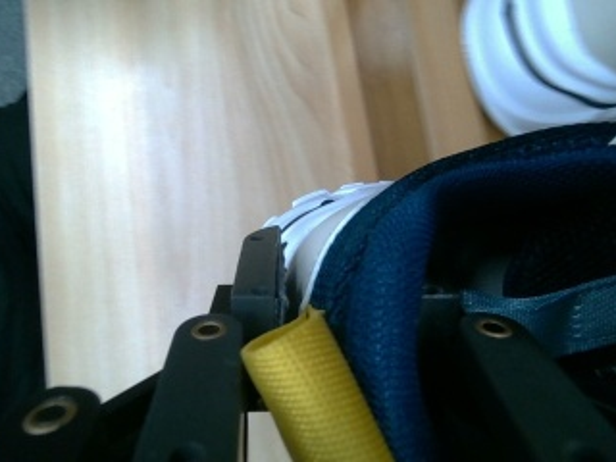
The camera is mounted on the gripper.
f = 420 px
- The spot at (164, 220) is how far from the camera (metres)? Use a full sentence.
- In camera coordinates, the spot at (164, 220) has a depth of 0.358m.
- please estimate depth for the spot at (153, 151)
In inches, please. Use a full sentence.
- The spot at (153, 151) is at a depth of 14.4in.
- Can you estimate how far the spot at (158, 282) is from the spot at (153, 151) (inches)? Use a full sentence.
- From the spot at (153, 151) to the spot at (158, 282) it is 4.6in.
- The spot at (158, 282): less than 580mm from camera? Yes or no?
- Yes.
